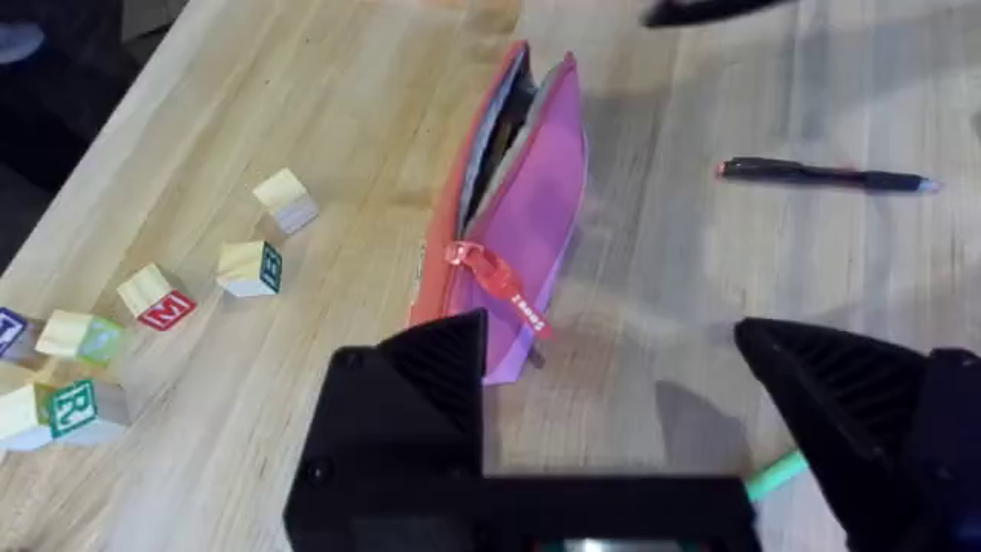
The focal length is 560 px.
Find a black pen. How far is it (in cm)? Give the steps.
Position in the image: (757, 169)
Opposite edges: (719, 166), (939, 186)
Apparent size = sqrt((939 - 719)^2 + (186 - 166)^2) = 221 px
Real size: about 14.5 cm
Depth = focal length * real size / apparent size = 560 * 14.5 / 221 = 36.7 cm
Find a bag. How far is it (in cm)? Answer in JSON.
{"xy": [501, 223], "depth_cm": 30.7}
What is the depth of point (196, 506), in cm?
34.3
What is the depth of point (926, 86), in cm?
42.0
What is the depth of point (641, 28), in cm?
46.9
